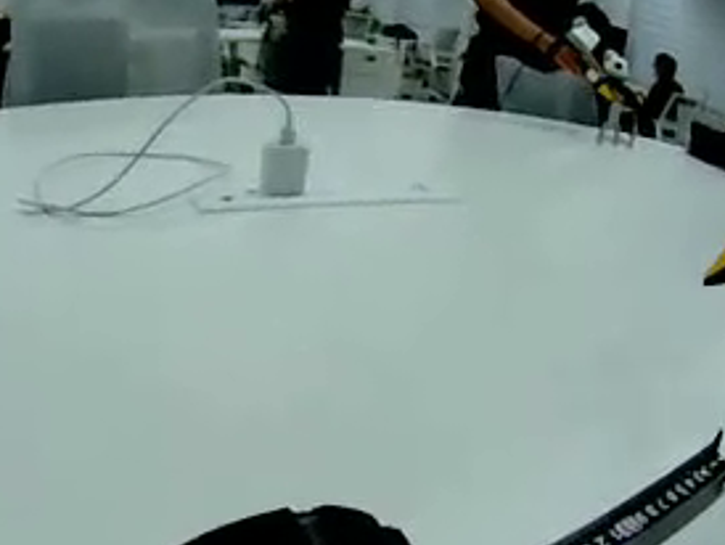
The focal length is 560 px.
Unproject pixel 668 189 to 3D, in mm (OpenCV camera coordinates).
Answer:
(604, -170, 976)

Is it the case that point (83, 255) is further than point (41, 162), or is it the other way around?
point (41, 162)

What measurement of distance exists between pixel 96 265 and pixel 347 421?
22.5cm

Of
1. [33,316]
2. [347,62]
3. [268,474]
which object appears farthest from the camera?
[347,62]

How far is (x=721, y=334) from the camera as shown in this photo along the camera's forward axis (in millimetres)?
448

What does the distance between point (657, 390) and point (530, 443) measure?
0.133 metres

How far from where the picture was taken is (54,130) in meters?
0.702

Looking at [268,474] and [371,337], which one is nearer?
[268,474]

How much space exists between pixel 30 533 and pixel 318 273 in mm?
277

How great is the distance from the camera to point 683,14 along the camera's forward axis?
4837 millimetres

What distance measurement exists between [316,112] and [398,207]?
0.469 meters

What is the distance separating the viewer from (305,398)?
0.287 metres

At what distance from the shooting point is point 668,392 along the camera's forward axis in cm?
34.7

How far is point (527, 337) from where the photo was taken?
15.04 inches

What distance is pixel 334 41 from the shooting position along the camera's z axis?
2.751 meters

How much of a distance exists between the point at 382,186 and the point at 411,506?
43.8 cm

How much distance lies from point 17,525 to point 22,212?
0.348 metres

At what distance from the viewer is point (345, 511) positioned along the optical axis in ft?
0.413

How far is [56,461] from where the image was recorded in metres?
0.212

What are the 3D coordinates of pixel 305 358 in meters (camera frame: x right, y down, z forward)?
(-0.032, 0.049, 0.316)

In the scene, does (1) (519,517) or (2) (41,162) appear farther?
(2) (41,162)

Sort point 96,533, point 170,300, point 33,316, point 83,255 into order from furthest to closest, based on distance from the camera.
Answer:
1. point 83,255
2. point 170,300
3. point 33,316
4. point 96,533

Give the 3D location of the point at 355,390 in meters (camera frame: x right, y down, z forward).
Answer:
(-0.003, 0.064, 0.300)
